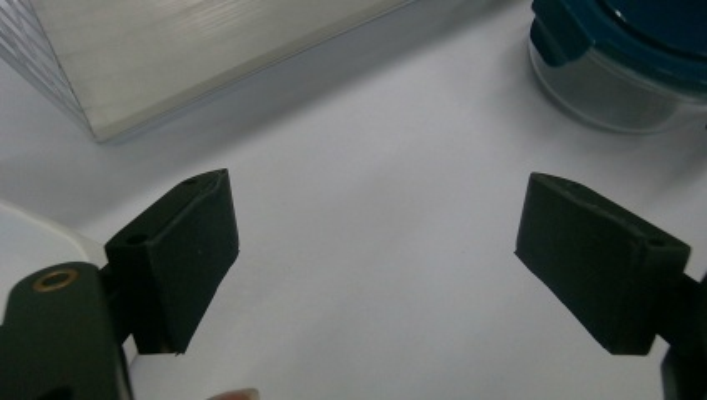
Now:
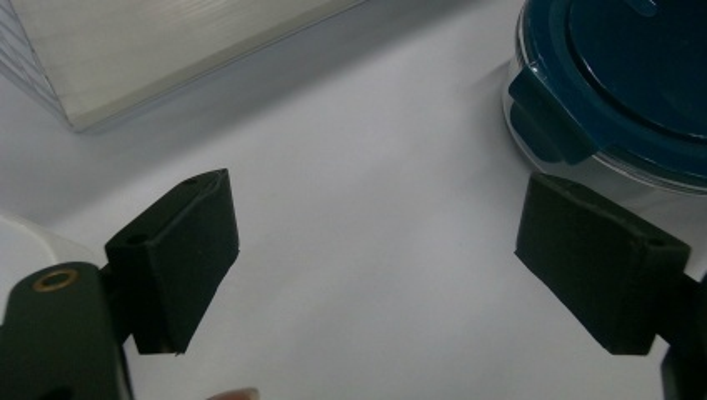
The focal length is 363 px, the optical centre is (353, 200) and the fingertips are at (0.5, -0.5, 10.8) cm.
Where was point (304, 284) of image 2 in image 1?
[308, 287]
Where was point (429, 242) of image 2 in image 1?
[436, 244]
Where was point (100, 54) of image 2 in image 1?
[123, 69]
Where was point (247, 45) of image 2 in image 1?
[262, 60]
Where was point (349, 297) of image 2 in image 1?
[353, 300]
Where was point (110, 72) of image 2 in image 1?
[132, 86]
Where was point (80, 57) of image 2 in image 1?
[104, 72]
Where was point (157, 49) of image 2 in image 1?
[177, 64]
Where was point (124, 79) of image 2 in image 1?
[145, 92]
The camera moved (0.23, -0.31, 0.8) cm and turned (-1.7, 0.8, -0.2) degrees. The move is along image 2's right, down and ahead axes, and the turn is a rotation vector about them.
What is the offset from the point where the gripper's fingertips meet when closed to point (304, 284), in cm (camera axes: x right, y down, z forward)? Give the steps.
Same point in image 1: (308, 287)
Lens distortion: small
Without the rotation = (308, 287) rotated by (1.7, -0.8, 0.2) degrees = (303, 276)
Parallax in y = 276 - 284 = -8 px, too small to triangulate
Depth by eye: about 18.7 cm
Right of the camera = (x - centre x) * depth / focal length = (304 - 353) * 18.7 / 363 = -2.5 cm
Down from the camera = (y - centre y) * depth / focal length = (284 - 200) * 18.7 / 363 = 4.3 cm
Offset = (right, down, depth) - fingertips = (-2.5, 4.3, 18.7) - (0.5, -0.5, 10.8) = (-3.0, 4.8, 7.9) cm
Is that point where the fingertips would close? no
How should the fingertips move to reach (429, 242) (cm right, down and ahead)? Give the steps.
Same point in image 1: (436, 244)
Lens distortion: small
Without the rotation = (436, 244) rotated by (1.7, -0.8, 0.2) degrees = (430, 233)
Parallax in y = 233 - 242 = -9 px, too small to triangulate
Depth by eye: about 20.0 cm
Right of the camera = (x - centre x) * depth / focal length = (429 - 353) * 20.0 / 363 = 4.2 cm
Down from the camera = (y - centre y) * depth / focal length = (242 - 200) * 20.0 / 363 = 2.3 cm
Offset = (right, down, depth) - fingertips = (4.2, 2.3, 20.0) - (0.5, -0.5, 10.8) = (3.7, 2.8, 9.2) cm
Is that point where the fingertips would close? no
